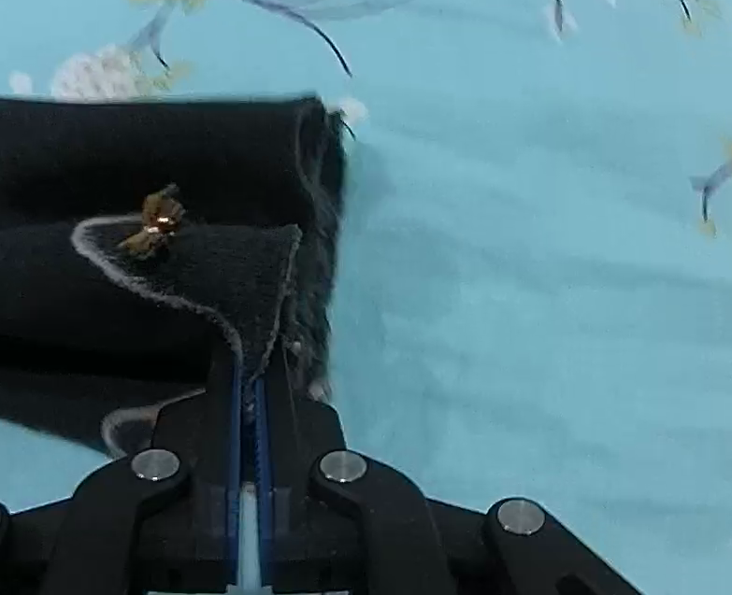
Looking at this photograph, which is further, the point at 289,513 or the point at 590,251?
the point at 590,251

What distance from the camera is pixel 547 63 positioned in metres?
0.187

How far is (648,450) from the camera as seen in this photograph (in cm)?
14.3

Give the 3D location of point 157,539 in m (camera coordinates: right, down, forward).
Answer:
(-0.027, 0.035, 0.072)

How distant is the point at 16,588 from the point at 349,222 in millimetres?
127

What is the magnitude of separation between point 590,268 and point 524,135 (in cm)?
4.8

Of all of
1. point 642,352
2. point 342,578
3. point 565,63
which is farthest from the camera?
point 565,63

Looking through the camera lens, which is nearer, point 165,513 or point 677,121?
point 165,513

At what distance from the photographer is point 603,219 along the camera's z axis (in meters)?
0.166

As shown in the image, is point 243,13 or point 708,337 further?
point 243,13

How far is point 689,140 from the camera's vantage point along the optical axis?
7.05 inches

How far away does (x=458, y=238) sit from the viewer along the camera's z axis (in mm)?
162

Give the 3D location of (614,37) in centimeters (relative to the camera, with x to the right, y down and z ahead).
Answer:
(10.1, -9.3, 19.2)

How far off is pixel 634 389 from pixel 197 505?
12.1 centimetres

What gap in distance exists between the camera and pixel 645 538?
0.138 m

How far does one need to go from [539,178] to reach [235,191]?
0.092 metres

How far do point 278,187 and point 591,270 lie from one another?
0.093 meters

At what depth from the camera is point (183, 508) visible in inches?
3.06

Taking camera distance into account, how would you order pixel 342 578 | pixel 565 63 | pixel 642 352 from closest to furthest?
pixel 342 578
pixel 642 352
pixel 565 63

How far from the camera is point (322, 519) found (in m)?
0.081

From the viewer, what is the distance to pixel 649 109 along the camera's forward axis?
182 mm

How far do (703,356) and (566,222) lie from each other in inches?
2.37

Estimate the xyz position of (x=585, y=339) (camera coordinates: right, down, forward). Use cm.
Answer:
(6.2, 1.3, 15.3)
